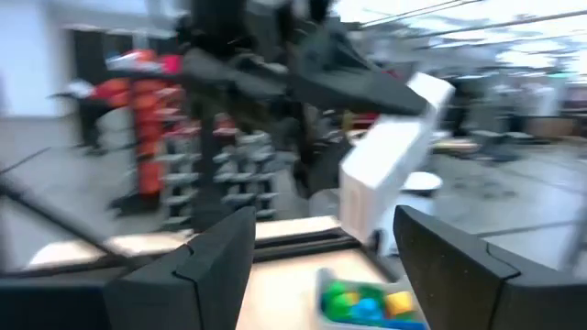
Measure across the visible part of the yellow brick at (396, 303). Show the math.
Physical size ≈ 4.0 cm
Edge pixels: (387, 305), (411, 301)
Size in pixels = sqrt((411 - 387)^2 + (305 - 301)^2) = 24 px
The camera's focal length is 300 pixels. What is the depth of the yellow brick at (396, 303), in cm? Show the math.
Depth = focal length * physical size / size in pixels = 300 * 4.0 / 24 = 50.0 cm
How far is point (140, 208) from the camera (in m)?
2.564
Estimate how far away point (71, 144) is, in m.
4.272
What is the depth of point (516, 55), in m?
4.483
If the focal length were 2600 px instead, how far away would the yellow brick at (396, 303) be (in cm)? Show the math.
Depth = focal length * physical size / size in pixels = 2600 * 4.0 / 24 = 433.3 cm
